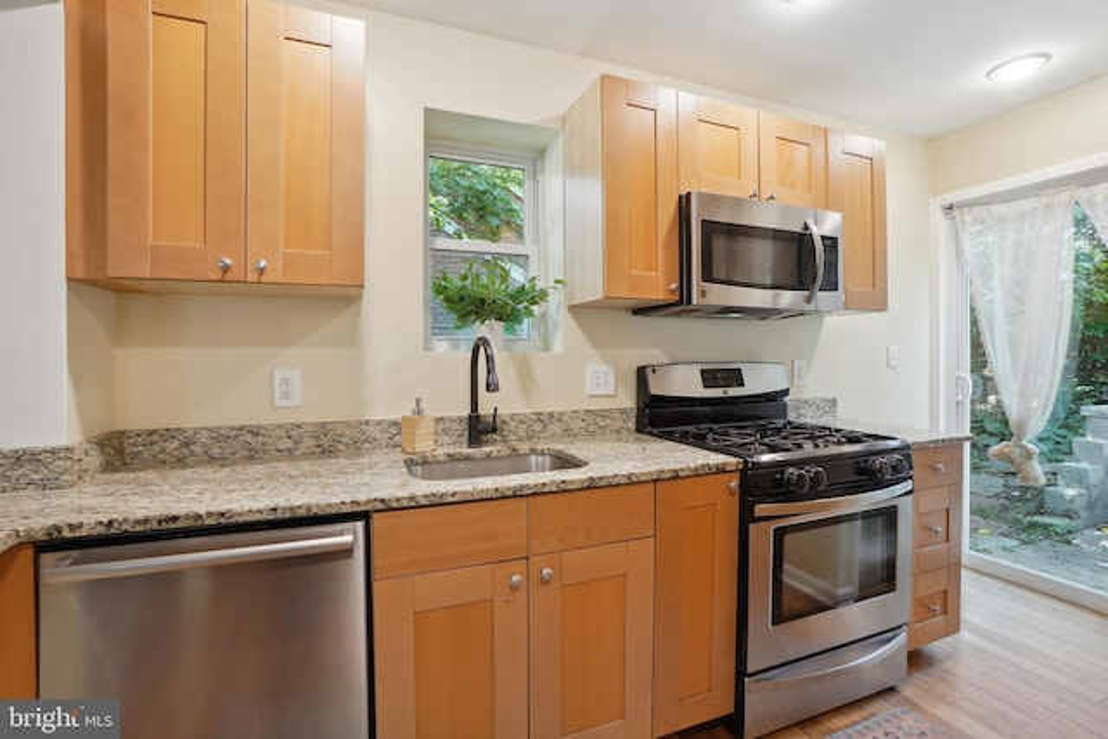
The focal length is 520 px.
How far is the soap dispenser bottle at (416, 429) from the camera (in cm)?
177.6
